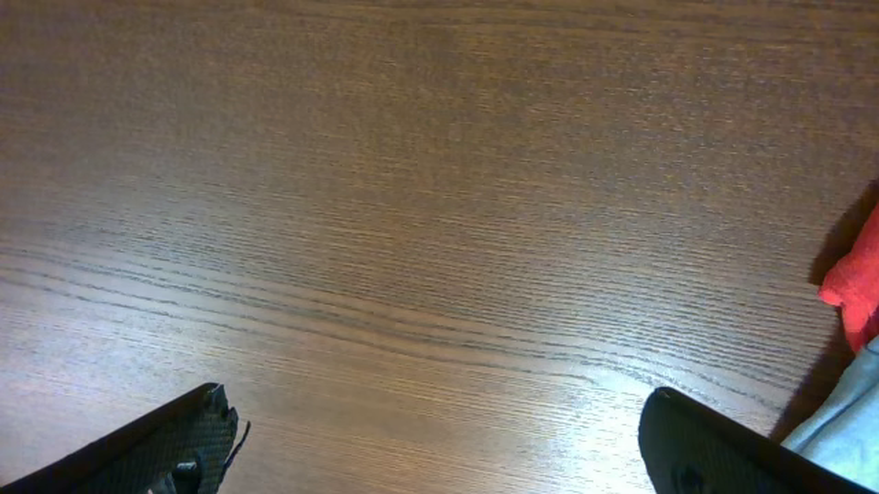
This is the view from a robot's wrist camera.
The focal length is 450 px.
distance left right from fingers to the grey-blue garment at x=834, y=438? I need it in centimeters. right: 19.0 cm
Does the end effector need a leftward or rightward shift to align with the red cloth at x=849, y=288? right
Camera distance of the grey-blue garment? I need it in centimeters. 21.1 cm
How far should the end effector advance along its axis to be level with the red cloth? I need it in centimeters. 9.7 cm
